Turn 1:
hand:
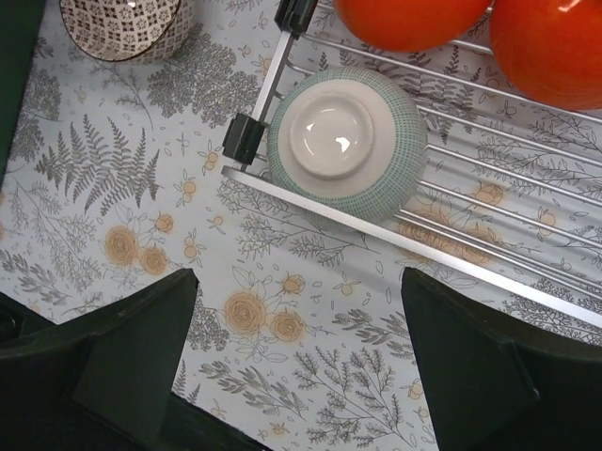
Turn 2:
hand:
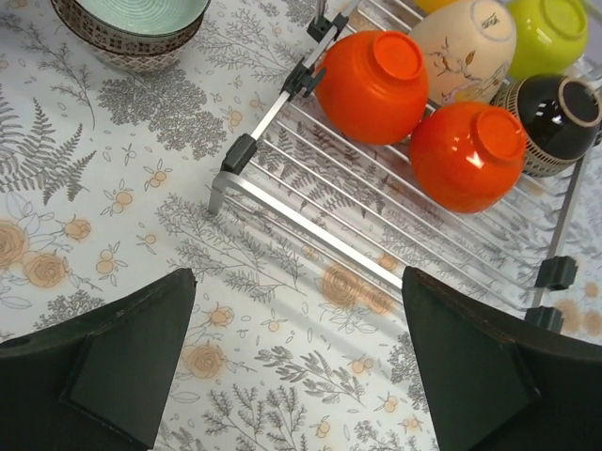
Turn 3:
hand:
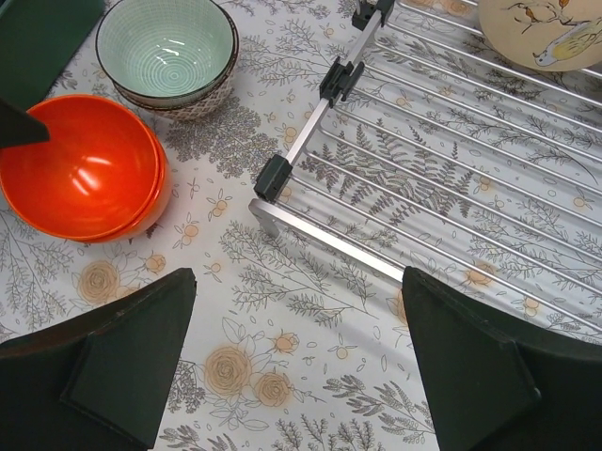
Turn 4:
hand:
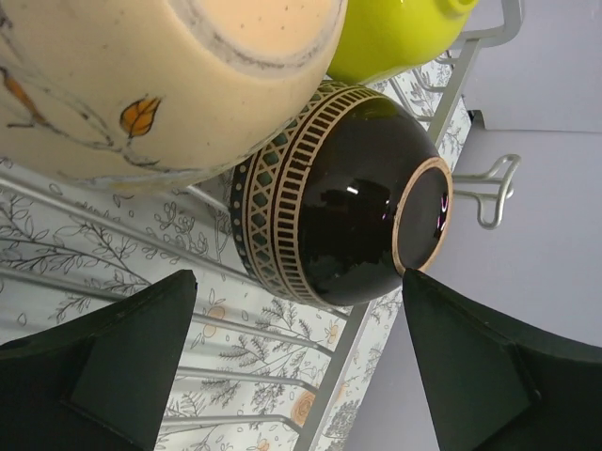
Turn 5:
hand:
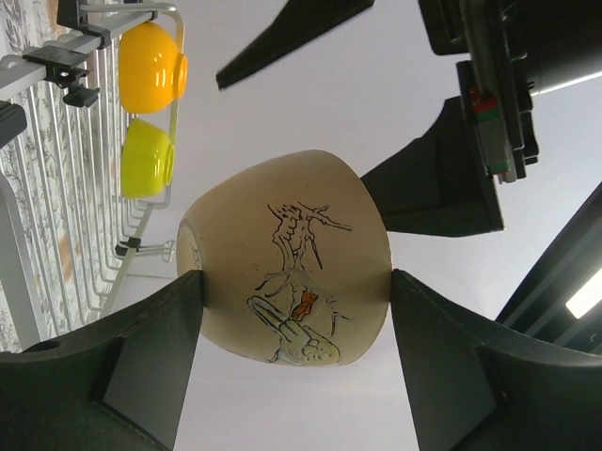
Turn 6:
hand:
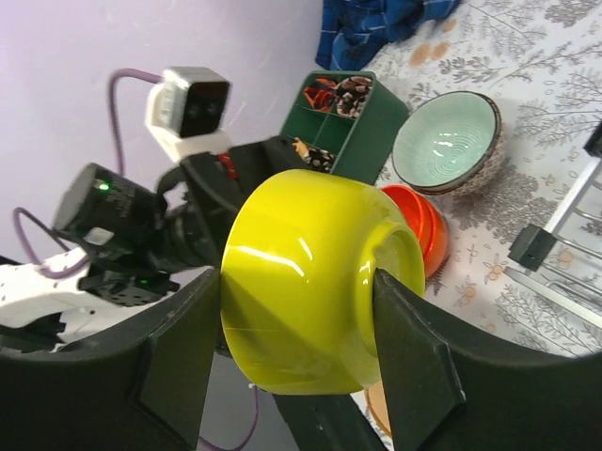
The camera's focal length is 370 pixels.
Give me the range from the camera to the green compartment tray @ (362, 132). roughly 0.507 metres
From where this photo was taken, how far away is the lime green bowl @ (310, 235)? roughly 0.140 metres
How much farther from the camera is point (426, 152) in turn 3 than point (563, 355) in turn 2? 0.272 metres
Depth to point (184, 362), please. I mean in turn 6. roughly 0.096 metres
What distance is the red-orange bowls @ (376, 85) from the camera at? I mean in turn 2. roughly 0.306 metres
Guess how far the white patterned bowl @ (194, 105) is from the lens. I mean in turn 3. roughly 0.304 metres
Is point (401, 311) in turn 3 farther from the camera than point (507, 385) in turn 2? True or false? true
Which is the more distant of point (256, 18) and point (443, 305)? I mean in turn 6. point (256, 18)
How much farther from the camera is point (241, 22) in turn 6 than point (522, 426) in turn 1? 0.633 metres
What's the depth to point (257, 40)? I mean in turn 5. roughly 0.131 metres
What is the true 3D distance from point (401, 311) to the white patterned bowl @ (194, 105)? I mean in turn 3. roughly 0.242 metres
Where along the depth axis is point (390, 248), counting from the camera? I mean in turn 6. roughly 0.164 metres
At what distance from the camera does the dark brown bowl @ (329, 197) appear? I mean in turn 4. roughly 0.136 metres
